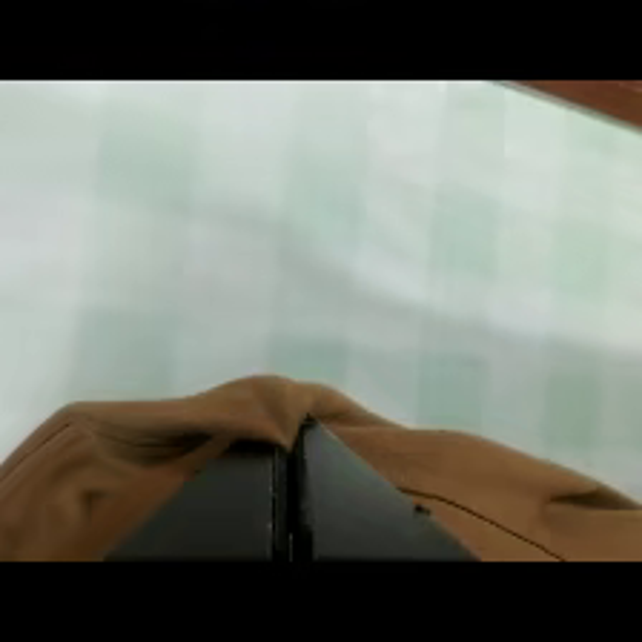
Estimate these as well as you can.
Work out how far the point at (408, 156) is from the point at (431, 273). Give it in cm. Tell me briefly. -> roughly 6 centimetres
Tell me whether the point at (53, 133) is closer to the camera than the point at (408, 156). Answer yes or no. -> yes
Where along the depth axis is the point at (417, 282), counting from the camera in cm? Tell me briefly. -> It's 32 centimetres away.
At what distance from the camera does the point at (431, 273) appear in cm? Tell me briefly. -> Its depth is about 33 centimetres.
